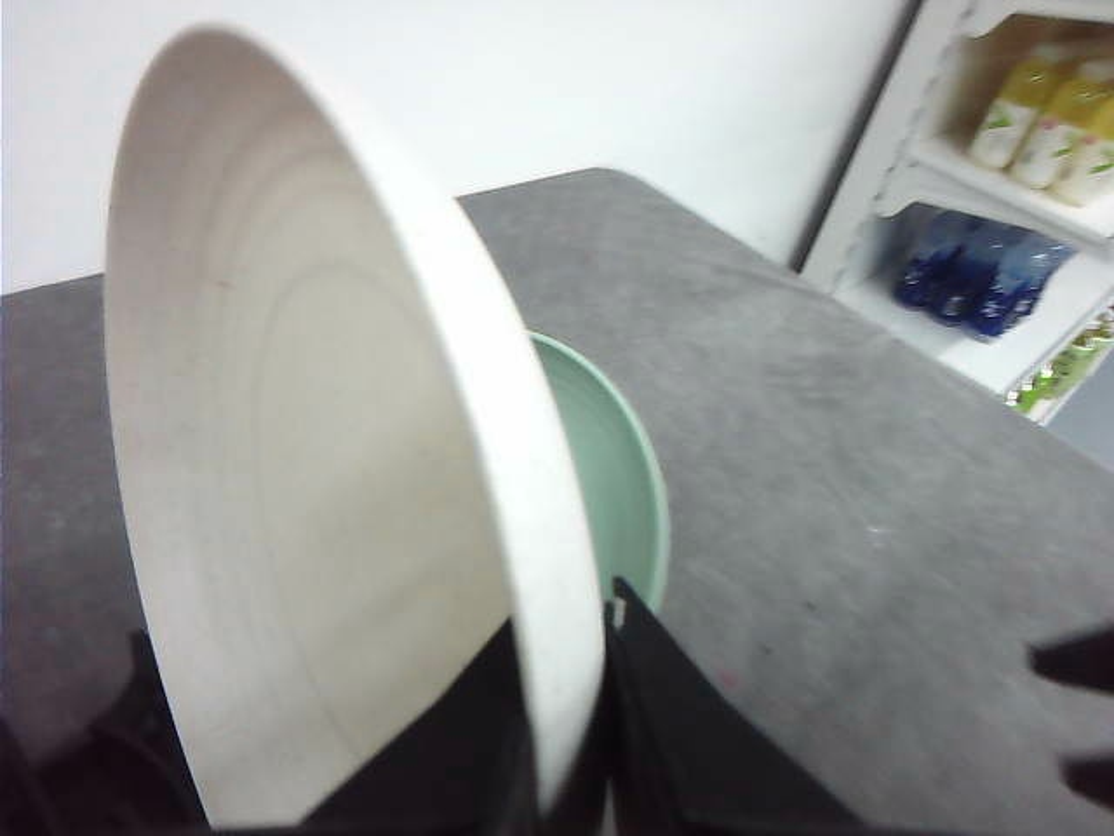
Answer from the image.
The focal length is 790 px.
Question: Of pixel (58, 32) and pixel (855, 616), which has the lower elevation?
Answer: pixel (855, 616)

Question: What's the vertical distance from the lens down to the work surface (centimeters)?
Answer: 38.2

